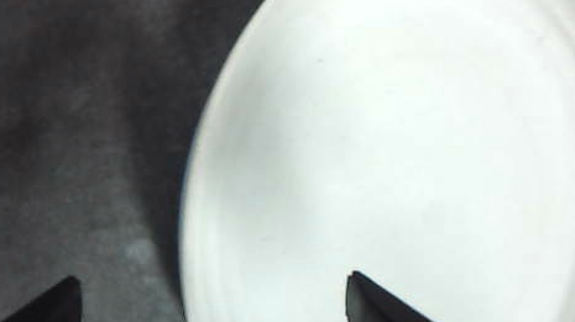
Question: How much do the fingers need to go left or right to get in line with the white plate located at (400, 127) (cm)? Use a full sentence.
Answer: Lining my fingers up with the white plate takes a sideways move of 6.6 cm right.

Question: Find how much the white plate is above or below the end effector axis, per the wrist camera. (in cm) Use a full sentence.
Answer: In the tool frame, the up-or-down offset from the tool line to the white plate is 0.9 cm up.

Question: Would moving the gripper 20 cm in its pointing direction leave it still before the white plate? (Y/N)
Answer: N

